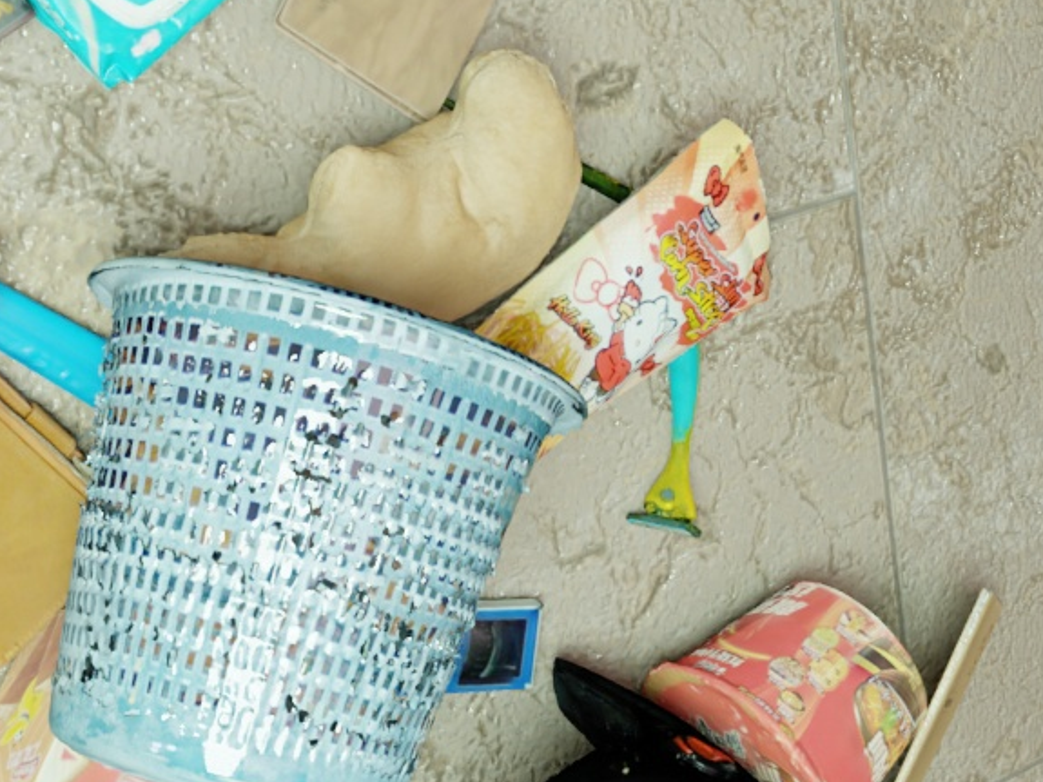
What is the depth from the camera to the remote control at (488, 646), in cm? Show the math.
Opposite edges: (451, 670), (536, 670)
Physical span parallel to the image plane ≈ 4.6 cm
Span in the image = 536 - 451 = 85 px
Focal length ≈ 1660 px
Distance = focal length × physical span / span in the image = 1660 × 4.6 / 85 = 89.8 cm
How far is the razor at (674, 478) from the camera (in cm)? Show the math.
Opposite edges: (694, 345), (694, 537)
Physical span parallel to the image plane ≈ 10.9 cm
Span in the image = 537 - 345 = 192 px
Distance = focal length × physical span / span in the image = 1660 × 10.9 / 192 = 94.2 cm
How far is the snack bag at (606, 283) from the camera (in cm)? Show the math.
Opposite edges: (499, 344), (748, 135)
Physical span parallel to the image plane ≈ 17.2 cm
Span in the image = √((748 - 499)² + (344 - 135)²) = 325 px
Distance = focal length × physical span / span in the image = 1660 × 17.2 / 325 = 87.9 cm
